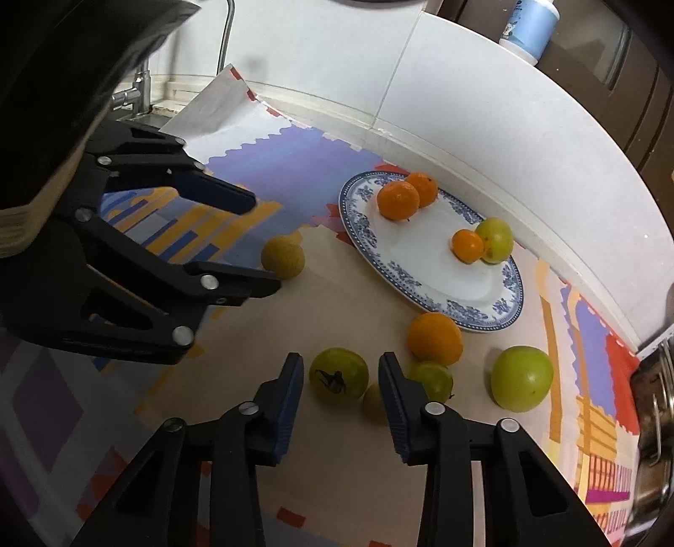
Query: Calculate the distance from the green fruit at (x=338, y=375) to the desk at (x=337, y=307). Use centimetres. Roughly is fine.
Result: 6
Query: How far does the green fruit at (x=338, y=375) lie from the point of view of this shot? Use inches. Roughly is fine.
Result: 5
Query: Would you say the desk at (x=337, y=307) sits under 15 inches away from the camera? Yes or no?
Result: yes
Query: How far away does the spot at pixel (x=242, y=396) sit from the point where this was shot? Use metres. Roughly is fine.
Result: 0.12
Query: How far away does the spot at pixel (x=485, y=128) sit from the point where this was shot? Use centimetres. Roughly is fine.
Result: 25
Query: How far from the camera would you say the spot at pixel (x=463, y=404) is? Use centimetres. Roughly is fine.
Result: 15
